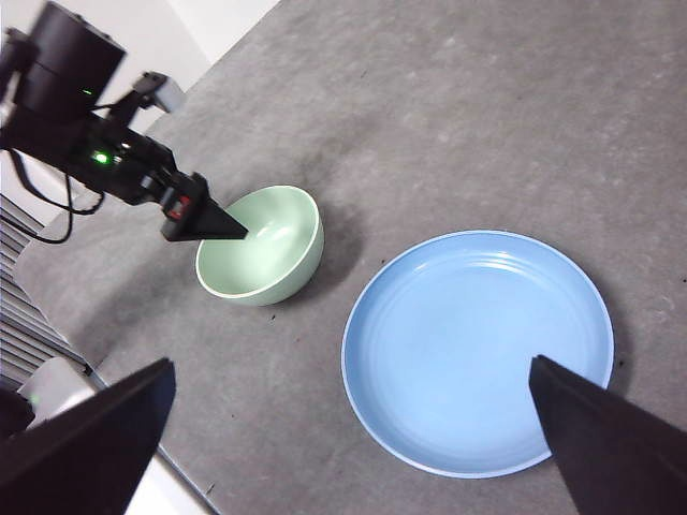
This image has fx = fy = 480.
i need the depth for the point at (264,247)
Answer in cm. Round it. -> 53 centimeters
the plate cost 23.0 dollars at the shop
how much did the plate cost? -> 23.0 dollars
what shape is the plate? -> round
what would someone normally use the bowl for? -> holding food like soup or cereal
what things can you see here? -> there's a blue plate and a pale green bowl on a grey surface, plus a black robot arm and dark gripper fingers at the bottom.
